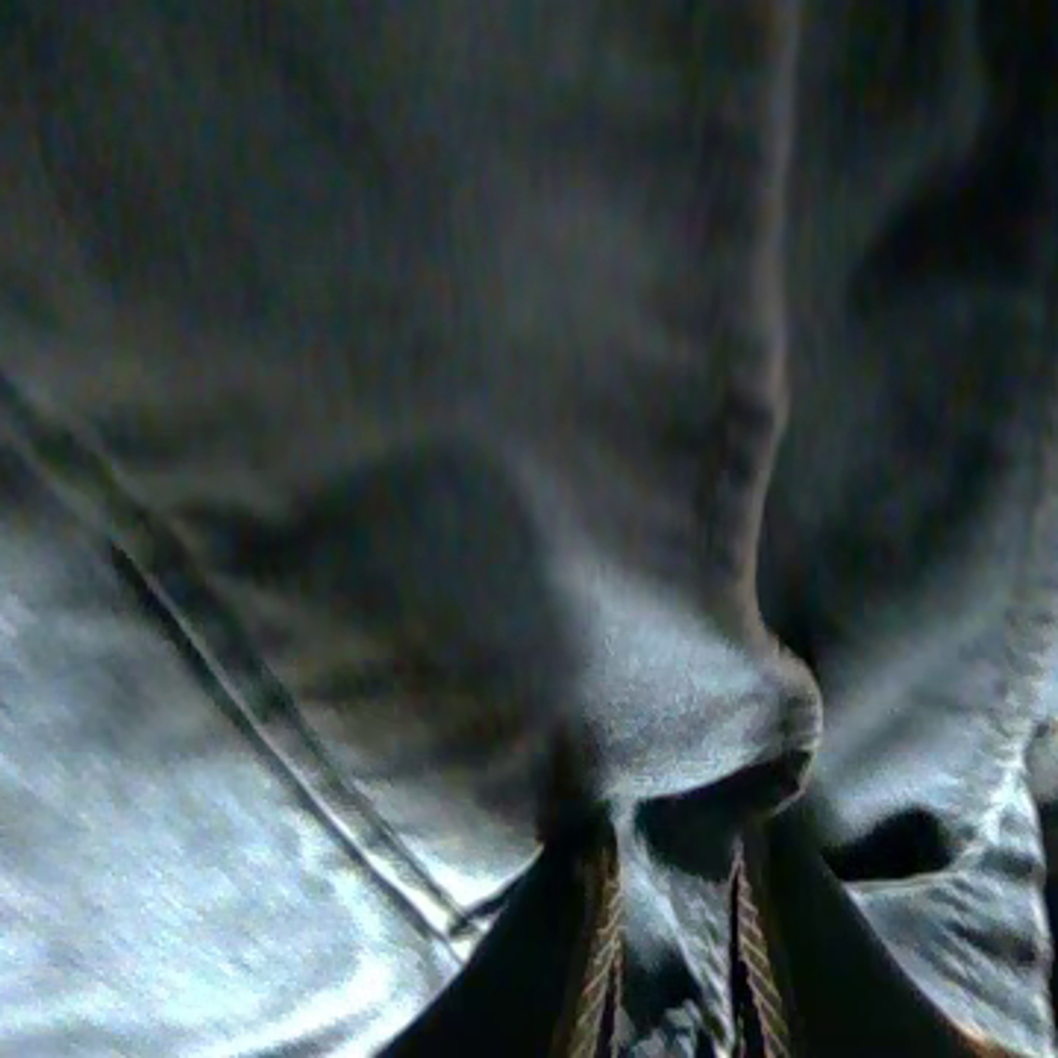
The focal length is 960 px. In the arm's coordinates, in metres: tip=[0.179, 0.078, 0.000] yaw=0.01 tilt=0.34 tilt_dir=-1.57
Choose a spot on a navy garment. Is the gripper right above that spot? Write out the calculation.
Navy garment: pixel (445, 398)
Going straight down, the gripper lands at: (666, 816)
Error right in the image: about -0.017 m
Error up in the image: about 0.046 m
Image right, in the arm's axes = (cos(yaw), sin(yaw)) = (cos(0.01), sin(0.01)) = (1.000, 0.010)
Image up, in the arm's axes = (-sin(yaw), cos(yaw)) = (-0.010, 1.000)
Move = error right * image right + error up * image up = -0.017 * (1.000, 0.010) + 0.046 * (-0.010, 1.000) = (-0.017, 0.046) m
New position = tip + move = (0.179, 0.078) + (-0.017, 0.046) = (0.162, 0.124) m
Distance to move = sqrt((-0.017)^2 + 0.046^2) = 0.049 m
Lined up (within 0.02 m)? 0.049 >= 0.02, so no
